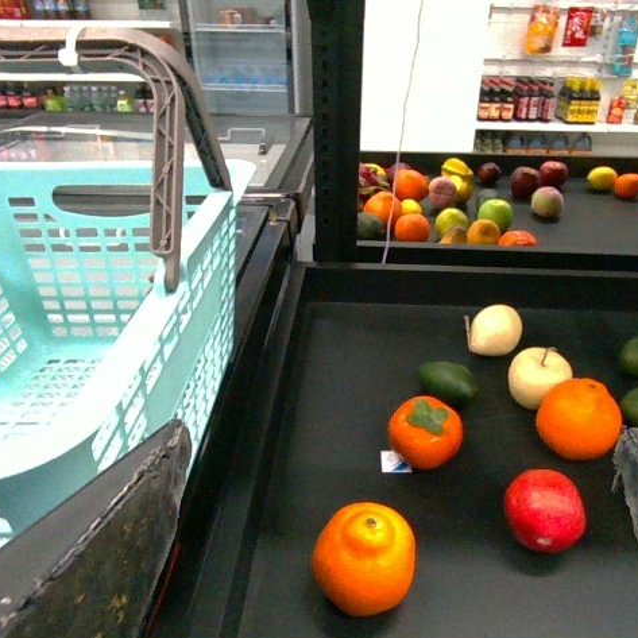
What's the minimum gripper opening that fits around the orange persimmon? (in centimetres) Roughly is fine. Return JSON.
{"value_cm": 8}
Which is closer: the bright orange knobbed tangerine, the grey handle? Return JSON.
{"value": "grey handle"}
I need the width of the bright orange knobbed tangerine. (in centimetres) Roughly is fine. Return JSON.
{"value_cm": 9}
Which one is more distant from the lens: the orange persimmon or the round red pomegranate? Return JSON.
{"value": "orange persimmon"}
